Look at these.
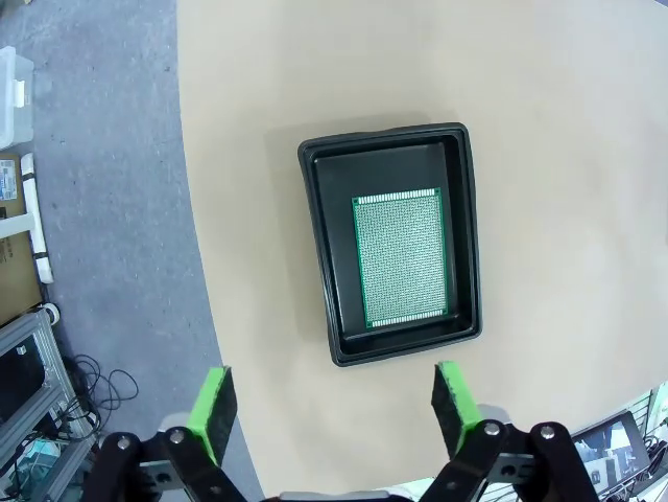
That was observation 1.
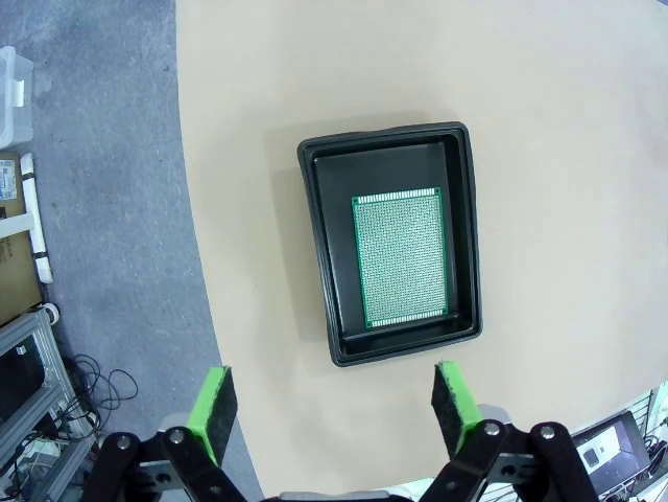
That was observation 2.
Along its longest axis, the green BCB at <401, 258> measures 4.6 inches.
